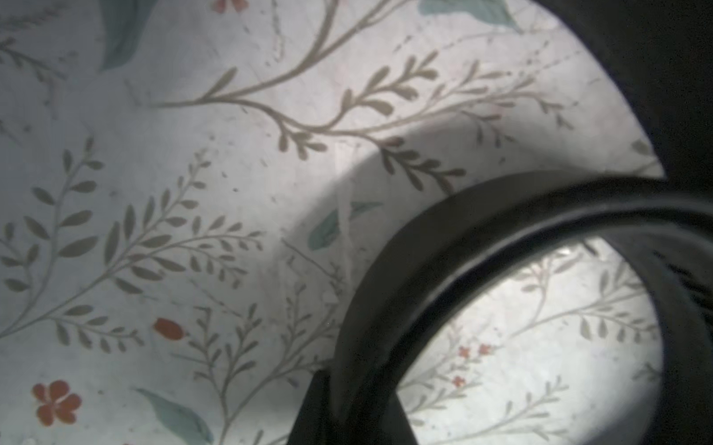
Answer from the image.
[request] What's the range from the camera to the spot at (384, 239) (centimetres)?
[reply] Roughly 8.9 centimetres.
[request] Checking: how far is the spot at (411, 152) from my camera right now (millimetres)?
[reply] Roughly 84 millimetres.
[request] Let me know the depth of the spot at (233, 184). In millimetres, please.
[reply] Roughly 84 millimetres.
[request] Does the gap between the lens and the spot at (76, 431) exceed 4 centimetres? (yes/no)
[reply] Yes.
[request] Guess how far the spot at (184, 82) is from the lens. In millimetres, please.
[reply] Roughly 78 millimetres.
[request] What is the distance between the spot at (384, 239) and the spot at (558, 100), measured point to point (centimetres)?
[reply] Roughly 5.9 centimetres.
